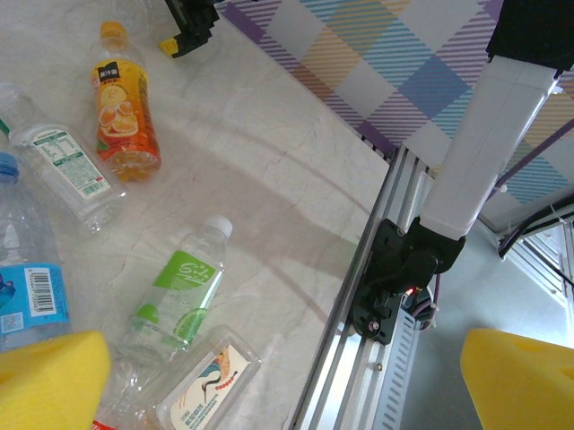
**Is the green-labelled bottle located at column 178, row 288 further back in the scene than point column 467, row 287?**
No

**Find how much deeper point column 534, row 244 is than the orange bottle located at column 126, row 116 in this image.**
Roughly 457 mm

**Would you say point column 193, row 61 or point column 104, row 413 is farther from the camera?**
Point column 193, row 61

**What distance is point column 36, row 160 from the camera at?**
Roughly 308 mm

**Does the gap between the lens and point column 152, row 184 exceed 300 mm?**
Yes

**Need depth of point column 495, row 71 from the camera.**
Roughly 288 mm

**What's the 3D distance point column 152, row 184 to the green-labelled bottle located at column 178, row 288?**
Roughly 152 mm

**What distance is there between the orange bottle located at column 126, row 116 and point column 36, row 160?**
Roughly 96 mm

